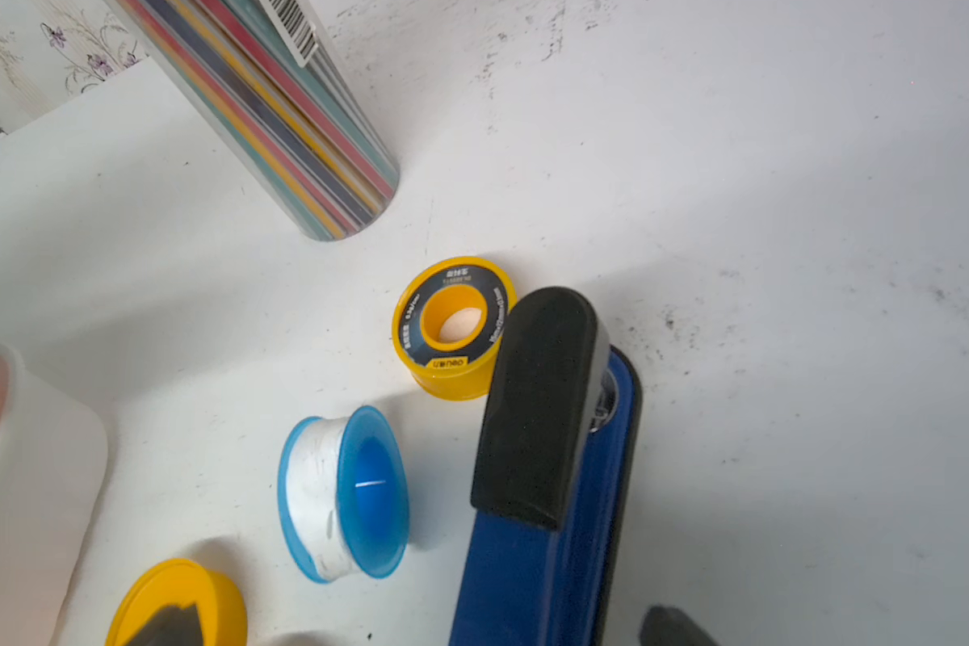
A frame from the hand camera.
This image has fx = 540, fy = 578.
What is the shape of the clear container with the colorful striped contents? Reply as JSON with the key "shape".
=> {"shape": "cylinder"}
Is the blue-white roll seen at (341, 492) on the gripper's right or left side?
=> Left.
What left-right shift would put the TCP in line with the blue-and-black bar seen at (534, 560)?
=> Right 0.032 metres.
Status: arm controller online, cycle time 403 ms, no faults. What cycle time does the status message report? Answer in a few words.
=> 403 ms
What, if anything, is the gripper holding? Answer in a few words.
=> Nothing, it appears empty.
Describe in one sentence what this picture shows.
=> A blue and black stapler, several small rolls of tape and a clear container of colorful sticks or straws sit on a scuffed white surface.
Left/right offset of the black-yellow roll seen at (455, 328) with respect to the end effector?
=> Right 0.018 metres.
